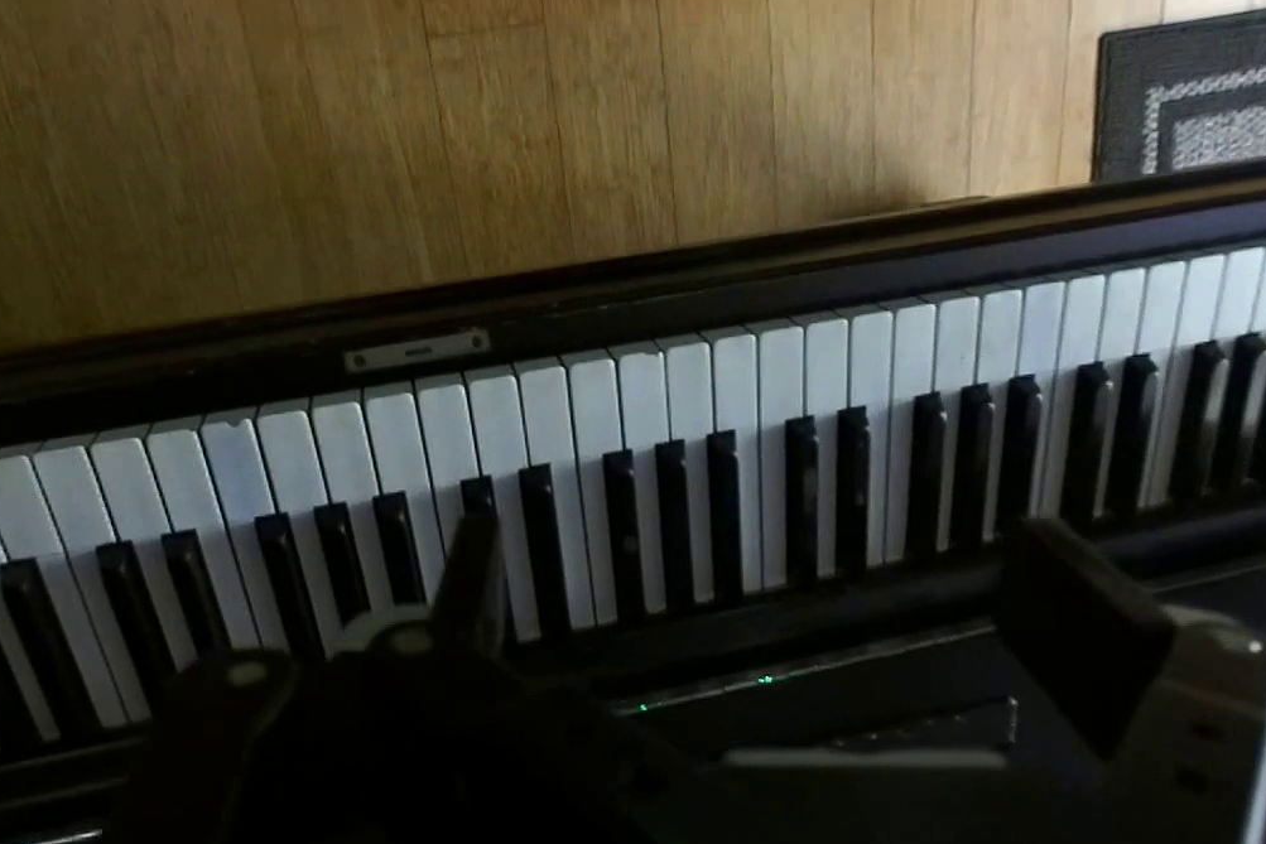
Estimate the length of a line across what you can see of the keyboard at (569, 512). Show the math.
Physical span ≈ 20.6 cm
Edge pixels: (531, 274), (594, 668)
Apparent span = √((594 - 531)² + (668 - 274)²) = 399 px
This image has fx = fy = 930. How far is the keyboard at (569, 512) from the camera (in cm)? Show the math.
Distance from the camera = focal length × physical span / apparent span = 930 × 20.6 / 399 = 48.0 cm
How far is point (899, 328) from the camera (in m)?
0.459
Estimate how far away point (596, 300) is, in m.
0.449
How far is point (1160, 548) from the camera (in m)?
0.520
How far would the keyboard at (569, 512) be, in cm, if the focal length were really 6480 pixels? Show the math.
Distance from the camera = focal length × physical span / apparent span = 6480 × 20.6 / 399 = 334.6 cm
